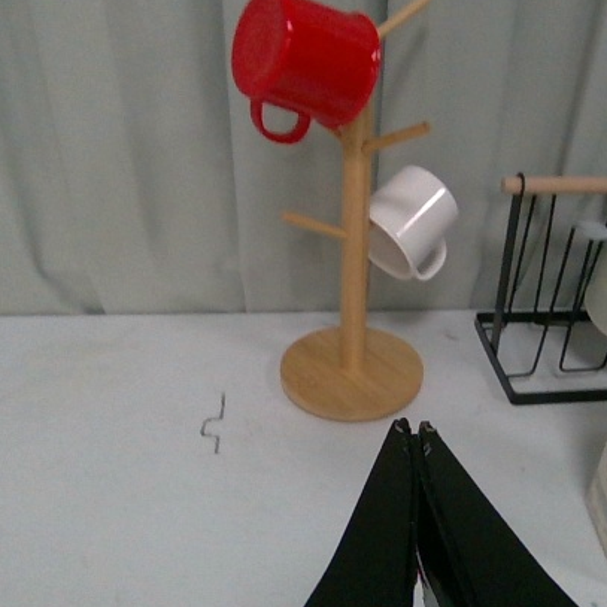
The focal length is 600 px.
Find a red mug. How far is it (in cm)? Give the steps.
Position in the image: (304, 58)
Edges: (232, 49), (370, 94)
Size in the image = √((370 - 232)² + (94 - 49)²) = 145 px
Physical size ≈ 8.9 cm
Distance = focal length × physical size / size in the image = 600 × 8.9 / 145 = 36.8 cm
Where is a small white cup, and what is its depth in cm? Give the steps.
Position in the image: (413, 209)
Edges: (411, 278), (415, 166)
Size in the image = √((415 - 411)² + (278 - 166)²) = 112 px
Physical size ≈ 8.9 cm
Distance = focal length × physical size / size in the image = 600 × 8.9 / 112 = 47.7 cm
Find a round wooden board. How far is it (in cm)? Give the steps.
Position in the image: (373, 391)
Edges: (281, 375), (422, 375)
Size in the image = 422 - 281 = 141 px
Physical size ≈ 12.1 cm
Distance = focal length × physical size / size in the image = 600 × 12.1 / 141 = 51.5 cm
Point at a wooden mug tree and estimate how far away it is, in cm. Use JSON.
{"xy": [351, 372], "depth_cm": 51.0}
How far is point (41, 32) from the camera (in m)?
0.44
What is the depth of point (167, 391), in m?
0.51
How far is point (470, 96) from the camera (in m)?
0.48
